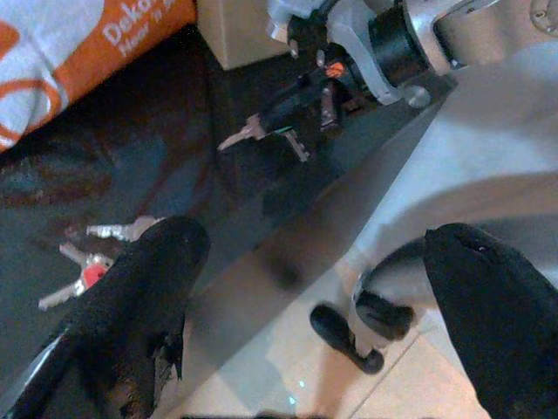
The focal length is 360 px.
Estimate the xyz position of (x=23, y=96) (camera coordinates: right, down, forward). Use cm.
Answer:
(-19.9, -8.7, 26.8)

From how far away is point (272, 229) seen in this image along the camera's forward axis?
0.938ft

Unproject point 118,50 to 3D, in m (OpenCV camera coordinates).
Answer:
(-0.142, -0.138, 0.301)

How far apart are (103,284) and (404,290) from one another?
40.9 centimetres

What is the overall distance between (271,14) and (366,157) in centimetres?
16.5

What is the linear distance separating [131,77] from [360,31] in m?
0.24

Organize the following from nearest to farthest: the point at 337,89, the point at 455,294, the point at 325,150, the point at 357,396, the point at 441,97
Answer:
1. the point at 455,294
2. the point at 337,89
3. the point at 325,150
4. the point at 441,97
5. the point at 357,396

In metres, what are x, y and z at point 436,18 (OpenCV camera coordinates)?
(0.079, -0.099, 0.181)

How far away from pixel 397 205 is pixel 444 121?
0.21 meters

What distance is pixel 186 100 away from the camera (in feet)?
1.08

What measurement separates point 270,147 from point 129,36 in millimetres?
154

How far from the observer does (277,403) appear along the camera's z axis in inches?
27.50

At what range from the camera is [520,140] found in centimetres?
39.3

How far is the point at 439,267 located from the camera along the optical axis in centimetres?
9.5

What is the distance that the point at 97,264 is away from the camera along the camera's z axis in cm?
25.4

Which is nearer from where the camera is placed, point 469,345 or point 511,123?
point 469,345

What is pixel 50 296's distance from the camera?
0.25m

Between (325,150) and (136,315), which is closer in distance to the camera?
(136,315)

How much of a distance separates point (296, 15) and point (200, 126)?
0.517 feet

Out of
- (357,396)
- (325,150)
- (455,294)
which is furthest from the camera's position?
(357,396)

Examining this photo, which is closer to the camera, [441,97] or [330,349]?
[441,97]

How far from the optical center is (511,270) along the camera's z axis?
0.07m

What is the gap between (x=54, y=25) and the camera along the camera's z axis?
0.825ft
